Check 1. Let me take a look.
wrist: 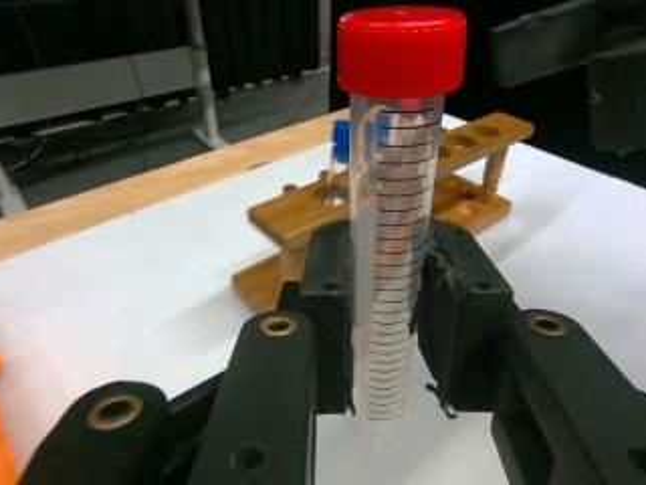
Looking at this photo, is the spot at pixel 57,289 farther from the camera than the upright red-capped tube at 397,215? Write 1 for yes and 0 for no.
1
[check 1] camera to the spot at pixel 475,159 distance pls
302 mm
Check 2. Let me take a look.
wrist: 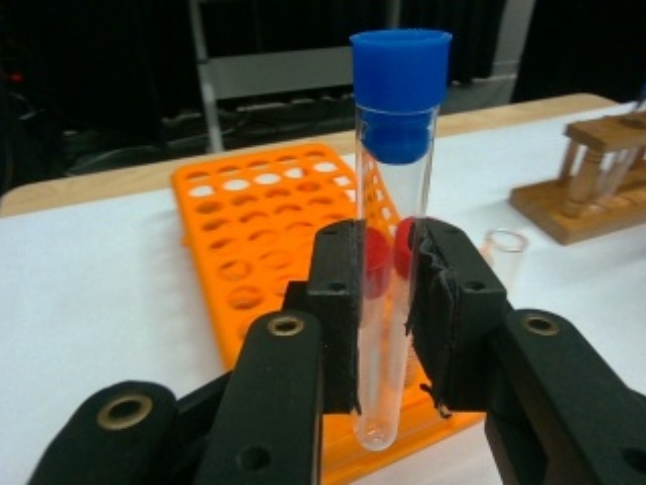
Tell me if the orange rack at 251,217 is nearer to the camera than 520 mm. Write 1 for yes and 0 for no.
1
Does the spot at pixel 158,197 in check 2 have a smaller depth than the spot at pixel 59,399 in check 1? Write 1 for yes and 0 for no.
0
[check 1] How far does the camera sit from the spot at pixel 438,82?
62 mm
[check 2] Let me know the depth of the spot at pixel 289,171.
329 mm
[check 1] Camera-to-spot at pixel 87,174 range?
1702 mm
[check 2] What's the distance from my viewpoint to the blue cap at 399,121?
64 mm
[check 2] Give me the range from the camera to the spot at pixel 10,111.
1241 mm
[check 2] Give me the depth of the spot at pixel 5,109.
1212 mm
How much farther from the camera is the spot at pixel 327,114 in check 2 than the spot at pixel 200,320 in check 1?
1927 mm
